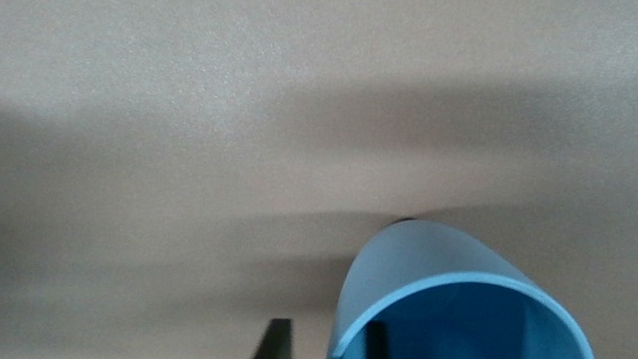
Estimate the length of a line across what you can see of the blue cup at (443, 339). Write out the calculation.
Physical span ≈ 6.8 cm
Edges: (328, 353), (577, 324)
Span in pixels = sqrt((577 - 328)^2 + (353 - 324)^2) = 251 px
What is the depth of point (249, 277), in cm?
23.3
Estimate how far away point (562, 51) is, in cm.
21.5
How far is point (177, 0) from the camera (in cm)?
20.9
